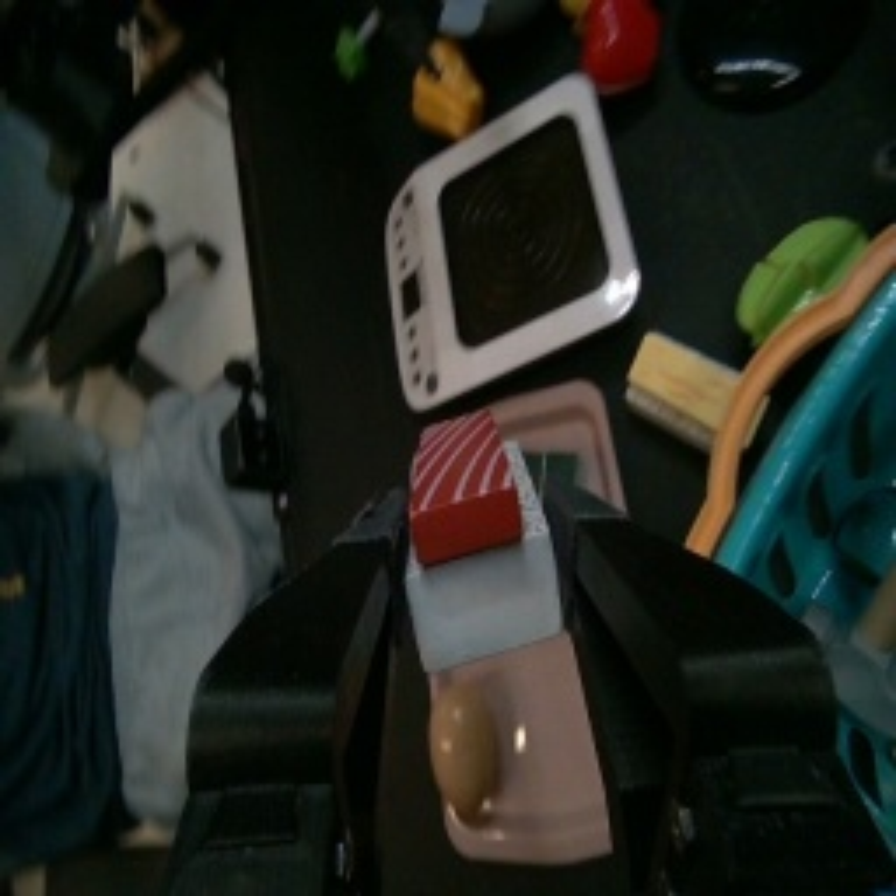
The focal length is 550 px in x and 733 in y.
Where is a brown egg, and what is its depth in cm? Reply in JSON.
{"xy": [474, 747], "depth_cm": 32.7}
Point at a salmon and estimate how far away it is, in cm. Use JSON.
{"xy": [467, 537], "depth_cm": 11.0}
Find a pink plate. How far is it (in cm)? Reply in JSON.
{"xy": [526, 782], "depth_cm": 34.4}
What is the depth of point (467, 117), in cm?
43.4
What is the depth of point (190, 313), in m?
1.64
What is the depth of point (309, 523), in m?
0.46
